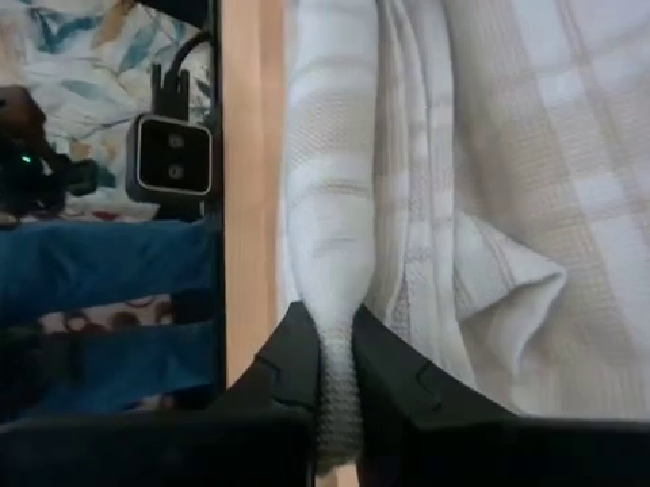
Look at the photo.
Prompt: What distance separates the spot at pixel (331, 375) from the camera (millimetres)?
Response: Close to 85 millimetres.

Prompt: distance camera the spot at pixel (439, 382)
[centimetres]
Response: The spot at pixel (439, 382) sits about 6.9 centimetres away.

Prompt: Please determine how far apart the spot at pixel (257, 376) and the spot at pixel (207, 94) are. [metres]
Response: About 0.241 metres.

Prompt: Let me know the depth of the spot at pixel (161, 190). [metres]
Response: Estimated at 0.241 metres.

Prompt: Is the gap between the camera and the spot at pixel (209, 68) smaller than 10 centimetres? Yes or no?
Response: No.

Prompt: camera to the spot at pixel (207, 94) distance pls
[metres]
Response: Roughly 0.270 metres.

